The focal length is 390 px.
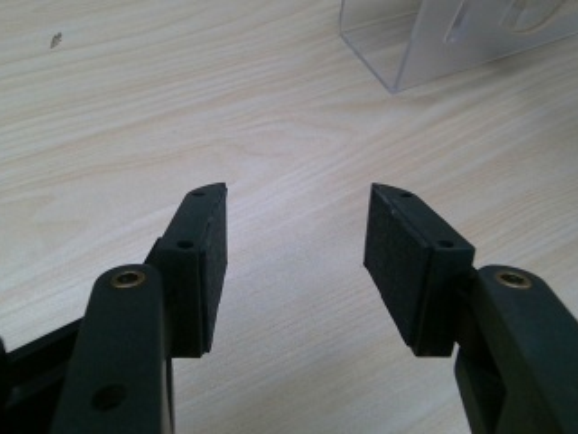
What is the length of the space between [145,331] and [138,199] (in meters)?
0.136

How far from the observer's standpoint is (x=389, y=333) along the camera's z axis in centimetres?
15.9

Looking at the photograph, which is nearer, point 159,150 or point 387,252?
point 387,252

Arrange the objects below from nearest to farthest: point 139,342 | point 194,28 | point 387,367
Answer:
point 139,342
point 387,367
point 194,28

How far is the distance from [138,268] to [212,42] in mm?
211

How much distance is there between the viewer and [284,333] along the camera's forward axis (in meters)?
0.157

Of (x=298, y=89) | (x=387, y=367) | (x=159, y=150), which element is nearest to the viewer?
(x=387, y=367)

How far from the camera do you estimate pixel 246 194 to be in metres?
0.190

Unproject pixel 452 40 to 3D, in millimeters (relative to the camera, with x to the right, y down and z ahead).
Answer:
(87, -94, 212)

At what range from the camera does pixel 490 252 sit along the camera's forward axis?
0.182 m

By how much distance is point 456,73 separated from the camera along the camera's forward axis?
243 mm

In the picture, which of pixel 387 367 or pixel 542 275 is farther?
pixel 542 275

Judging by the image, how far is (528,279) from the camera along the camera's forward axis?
75 millimetres

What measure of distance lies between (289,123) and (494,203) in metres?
0.111

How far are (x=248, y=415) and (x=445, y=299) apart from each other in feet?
0.303

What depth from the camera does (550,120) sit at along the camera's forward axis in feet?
0.750

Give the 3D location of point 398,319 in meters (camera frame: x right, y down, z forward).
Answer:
(0.026, 0.024, 0.094)

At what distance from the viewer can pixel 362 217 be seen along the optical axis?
18.7 centimetres

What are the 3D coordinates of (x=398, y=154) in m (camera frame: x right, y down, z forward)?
(0.057, -0.033, 0.208)

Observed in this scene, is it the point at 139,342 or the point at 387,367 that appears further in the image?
the point at 387,367

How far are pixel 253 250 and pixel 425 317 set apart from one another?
10.1cm

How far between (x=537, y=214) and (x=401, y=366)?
0.346ft

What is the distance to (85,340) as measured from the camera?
5.8 cm
